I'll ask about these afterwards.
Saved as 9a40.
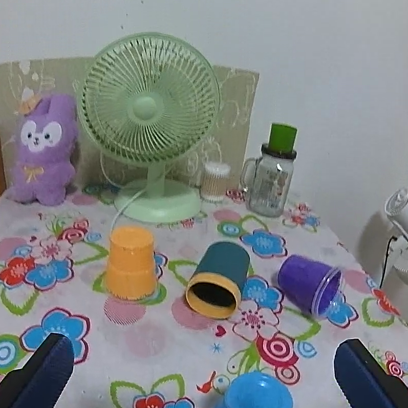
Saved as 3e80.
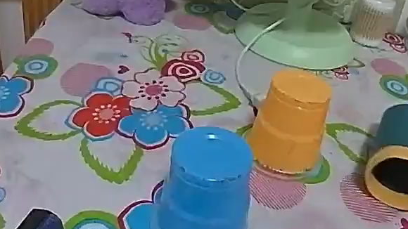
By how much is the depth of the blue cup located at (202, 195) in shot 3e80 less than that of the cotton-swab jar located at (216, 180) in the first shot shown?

0.386 metres

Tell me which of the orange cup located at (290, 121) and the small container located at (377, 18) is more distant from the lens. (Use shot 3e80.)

the small container

